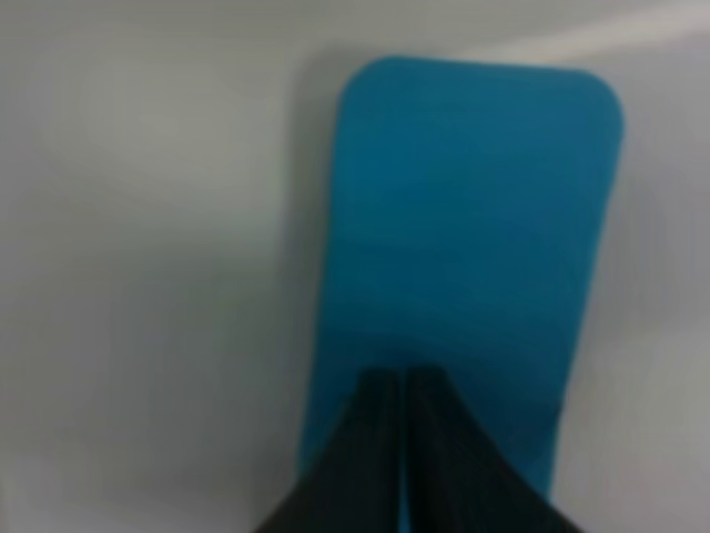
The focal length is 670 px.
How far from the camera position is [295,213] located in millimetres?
116

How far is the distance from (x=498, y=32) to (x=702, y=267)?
0.163ft

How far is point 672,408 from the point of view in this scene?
0.11 meters

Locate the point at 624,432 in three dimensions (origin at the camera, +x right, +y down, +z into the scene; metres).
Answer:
(0.046, 0.029, 0.115)

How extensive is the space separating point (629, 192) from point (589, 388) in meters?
0.03

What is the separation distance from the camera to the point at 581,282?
11.3 centimetres

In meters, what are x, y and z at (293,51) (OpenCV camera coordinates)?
(-0.010, -0.034, 0.111)

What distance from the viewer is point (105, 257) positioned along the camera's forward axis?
0.395ft

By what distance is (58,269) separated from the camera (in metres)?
0.12

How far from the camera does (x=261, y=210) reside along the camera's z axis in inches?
4.58

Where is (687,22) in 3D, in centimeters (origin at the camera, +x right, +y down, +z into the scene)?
(5.1, -3.7, 10.4)

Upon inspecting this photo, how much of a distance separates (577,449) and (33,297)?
3.92 inches

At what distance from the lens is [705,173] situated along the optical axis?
0.11 meters

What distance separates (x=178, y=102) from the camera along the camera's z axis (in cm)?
11.4

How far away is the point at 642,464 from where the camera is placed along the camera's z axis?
0.12 metres

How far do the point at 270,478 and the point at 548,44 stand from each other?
0.09 meters
